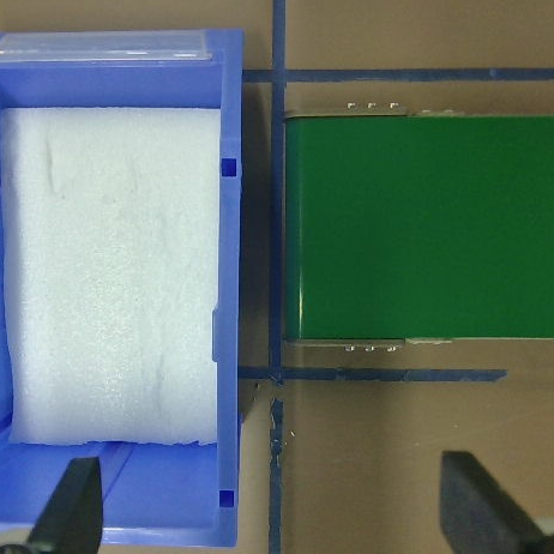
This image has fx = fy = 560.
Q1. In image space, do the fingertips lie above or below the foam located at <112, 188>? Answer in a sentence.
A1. The fingertips appear below the foam located at <112, 188> in the image.

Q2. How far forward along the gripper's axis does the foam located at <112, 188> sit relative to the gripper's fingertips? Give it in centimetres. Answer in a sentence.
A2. Ignoring sideways offset, the foam located at <112, 188> is ahead of the fingertips along the approach axis by 27.2 centimetres.

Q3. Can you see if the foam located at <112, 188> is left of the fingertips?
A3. yes

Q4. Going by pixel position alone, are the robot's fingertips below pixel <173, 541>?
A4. No.

